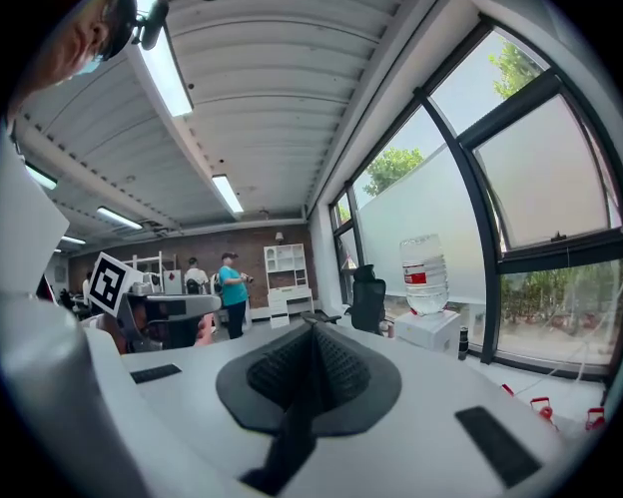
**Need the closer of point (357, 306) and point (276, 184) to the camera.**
point (357, 306)

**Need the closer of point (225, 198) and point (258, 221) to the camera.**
point (225, 198)

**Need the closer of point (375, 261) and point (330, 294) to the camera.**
point (375, 261)

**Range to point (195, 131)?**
135 centimeters

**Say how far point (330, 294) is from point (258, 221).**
281 centimeters

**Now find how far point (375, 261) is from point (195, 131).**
315 centimeters

